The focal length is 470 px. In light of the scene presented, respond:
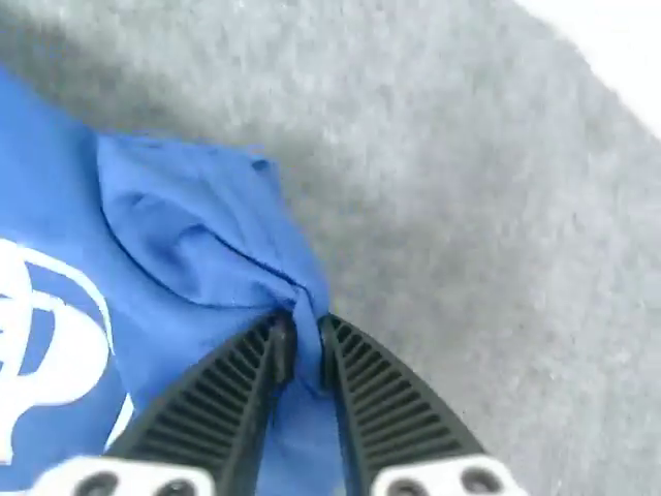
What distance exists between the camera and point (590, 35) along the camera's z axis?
26.0 cm

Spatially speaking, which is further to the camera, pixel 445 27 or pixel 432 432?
pixel 445 27

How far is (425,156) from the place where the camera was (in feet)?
0.777

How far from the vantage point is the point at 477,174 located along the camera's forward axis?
0.245 metres

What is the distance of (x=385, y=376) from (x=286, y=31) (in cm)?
17.4

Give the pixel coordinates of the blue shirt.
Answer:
(197, 233)

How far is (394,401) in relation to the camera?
0.095m

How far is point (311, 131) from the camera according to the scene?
221 millimetres

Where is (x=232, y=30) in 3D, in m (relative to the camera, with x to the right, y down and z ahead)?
(-0.041, -0.095, 0.210)

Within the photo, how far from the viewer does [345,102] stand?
225mm

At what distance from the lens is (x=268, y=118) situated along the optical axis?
215 mm

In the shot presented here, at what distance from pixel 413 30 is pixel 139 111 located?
13.6 cm

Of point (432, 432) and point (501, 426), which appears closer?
point (432, 432)

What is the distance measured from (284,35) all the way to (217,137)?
0.057 metres

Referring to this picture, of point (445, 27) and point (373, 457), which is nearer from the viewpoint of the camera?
point (373, 457)

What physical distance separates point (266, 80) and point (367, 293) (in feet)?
0.365

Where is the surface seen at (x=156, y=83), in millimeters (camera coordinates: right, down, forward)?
(-72, -69, 202)

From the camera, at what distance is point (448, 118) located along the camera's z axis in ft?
0.789
